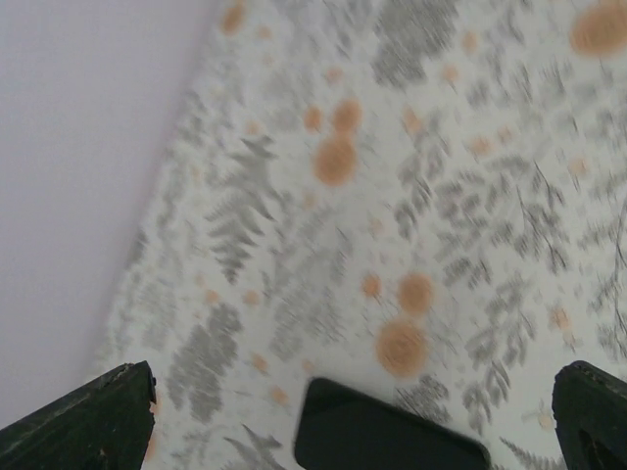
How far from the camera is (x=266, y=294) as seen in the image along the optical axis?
0.403m

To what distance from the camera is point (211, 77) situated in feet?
1.713

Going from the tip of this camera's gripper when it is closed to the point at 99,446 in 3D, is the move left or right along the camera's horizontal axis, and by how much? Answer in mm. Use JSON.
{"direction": "left", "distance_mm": 48}

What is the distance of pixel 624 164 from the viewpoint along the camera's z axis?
9.59 inches

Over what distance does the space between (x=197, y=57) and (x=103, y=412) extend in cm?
54.4

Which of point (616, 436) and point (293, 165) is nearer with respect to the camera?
point (616, 436)

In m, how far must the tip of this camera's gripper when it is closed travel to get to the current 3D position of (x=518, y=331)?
0.211

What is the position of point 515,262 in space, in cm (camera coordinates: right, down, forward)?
(13.5, 1.9, 27.2)

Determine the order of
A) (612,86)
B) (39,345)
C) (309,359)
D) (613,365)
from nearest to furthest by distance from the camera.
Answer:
(613,365) < (612,86) < (309,359) < (39,345)

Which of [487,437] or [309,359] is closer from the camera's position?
[487,437]

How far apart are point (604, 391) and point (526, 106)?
26.4cm

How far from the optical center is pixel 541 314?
258 mm

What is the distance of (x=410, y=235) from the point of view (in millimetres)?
323

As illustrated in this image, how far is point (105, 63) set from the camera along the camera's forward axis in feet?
1.563

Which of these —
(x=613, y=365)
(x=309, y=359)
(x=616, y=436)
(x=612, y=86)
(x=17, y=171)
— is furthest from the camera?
(x=17, y=171)

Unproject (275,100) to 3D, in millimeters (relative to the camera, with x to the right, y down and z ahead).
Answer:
(-38, -140, 443)

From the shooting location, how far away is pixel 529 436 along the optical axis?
0.250 metres

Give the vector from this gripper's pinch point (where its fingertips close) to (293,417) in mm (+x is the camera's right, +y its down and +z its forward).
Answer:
(-25, 120, 265)

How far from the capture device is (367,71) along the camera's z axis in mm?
377

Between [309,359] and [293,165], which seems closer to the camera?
[309,359]

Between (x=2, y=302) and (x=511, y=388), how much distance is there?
514 millimetres

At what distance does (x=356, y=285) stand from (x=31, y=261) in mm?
376

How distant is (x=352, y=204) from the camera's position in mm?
361

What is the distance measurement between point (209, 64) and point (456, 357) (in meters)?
0.444

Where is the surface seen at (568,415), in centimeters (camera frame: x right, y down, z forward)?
(5.3, 3.8, 8.4)

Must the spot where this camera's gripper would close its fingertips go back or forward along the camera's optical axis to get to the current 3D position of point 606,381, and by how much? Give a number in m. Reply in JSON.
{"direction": "back", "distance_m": 0.021}

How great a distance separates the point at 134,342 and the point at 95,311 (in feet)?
0.279
